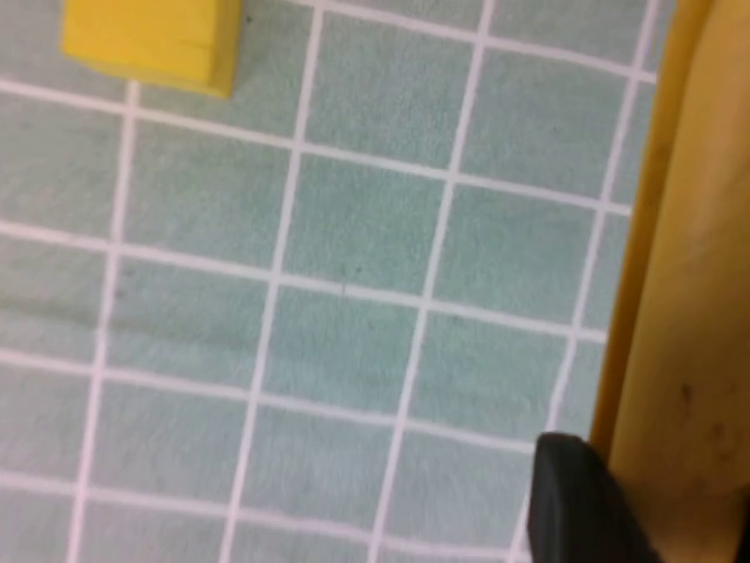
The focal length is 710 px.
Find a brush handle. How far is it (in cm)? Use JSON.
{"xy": [690, 294], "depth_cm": 10.4}
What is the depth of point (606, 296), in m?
0.232
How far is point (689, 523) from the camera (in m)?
0.111
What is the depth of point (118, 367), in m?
0.221
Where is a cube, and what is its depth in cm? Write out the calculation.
Position in the image: (147, 42)
Edge pixels: (61, 49), (237, 49)
Size in the image = 237 - 61 = 176 px
Real size ≈ 4.7 cm
Depth = focal length * real size / size in the image = 710 * 4.7 / 176 = 19.0 cm
